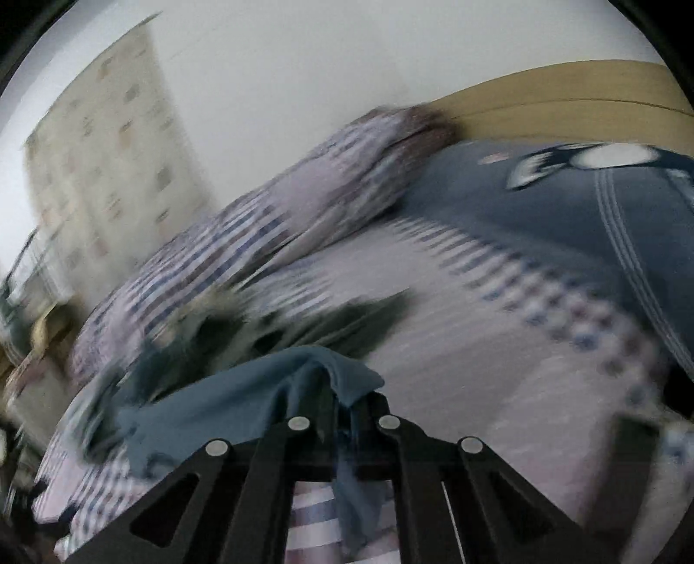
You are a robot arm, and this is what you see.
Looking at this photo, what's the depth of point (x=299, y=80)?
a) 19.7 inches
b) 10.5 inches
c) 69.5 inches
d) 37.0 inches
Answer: d) 37.0 inches
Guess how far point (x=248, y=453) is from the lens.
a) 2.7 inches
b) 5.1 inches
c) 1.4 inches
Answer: a) 2.7 inches
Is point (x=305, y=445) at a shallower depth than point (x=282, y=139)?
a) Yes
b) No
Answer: a) Yes
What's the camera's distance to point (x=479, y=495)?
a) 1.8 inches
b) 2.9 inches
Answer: a) 1.8 inches
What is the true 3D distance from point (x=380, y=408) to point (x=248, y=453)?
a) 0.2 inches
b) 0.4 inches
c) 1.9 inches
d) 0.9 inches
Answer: c) 1.9 inches
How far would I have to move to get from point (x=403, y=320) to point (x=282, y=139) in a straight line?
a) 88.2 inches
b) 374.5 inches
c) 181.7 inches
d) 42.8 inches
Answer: d) 42.8 inches
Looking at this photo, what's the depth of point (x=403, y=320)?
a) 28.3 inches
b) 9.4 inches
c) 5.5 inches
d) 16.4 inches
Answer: d) 16.4 inches
